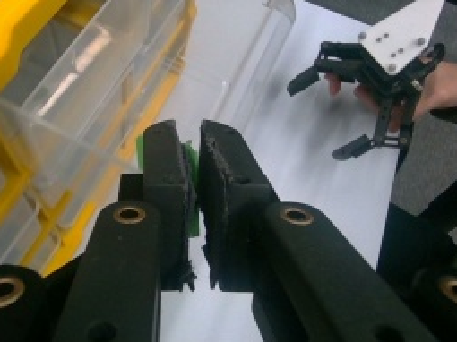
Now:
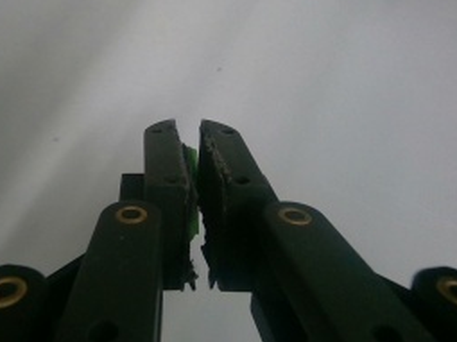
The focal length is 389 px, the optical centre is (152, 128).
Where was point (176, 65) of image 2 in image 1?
hidden
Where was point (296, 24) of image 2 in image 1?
hidden
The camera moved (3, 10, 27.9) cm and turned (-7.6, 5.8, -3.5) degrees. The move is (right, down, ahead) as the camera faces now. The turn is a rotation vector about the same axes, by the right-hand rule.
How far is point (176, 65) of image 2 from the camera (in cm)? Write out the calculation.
Match in image 1: hidden, so can't triangulate
Estimated depth ≈ 16.4 cm
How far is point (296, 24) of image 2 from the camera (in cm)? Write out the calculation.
Match in image 1: hidden, so can't triangulate
Estimated depth ≈ 18.6 cm
